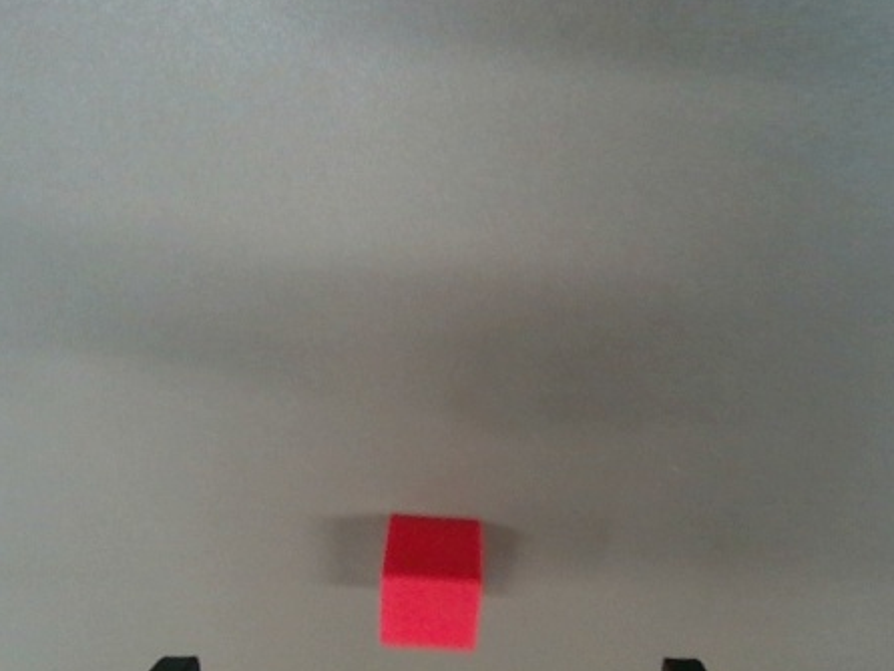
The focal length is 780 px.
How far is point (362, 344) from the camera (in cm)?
24.4
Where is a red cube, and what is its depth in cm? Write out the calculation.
Location: (432, 551)
Edge pixels: (427, 648), (435, 520)
Size in the image = √((435 − 427)² + (648 − 520)²) = 128 px
Actual size ≈ 4.5 cm
Distance = focal length × actual size ÷ size in the image = 780 × 4.5 ÷ 128 = 27.4 cm
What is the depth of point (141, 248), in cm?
22.6
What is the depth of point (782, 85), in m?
0.204
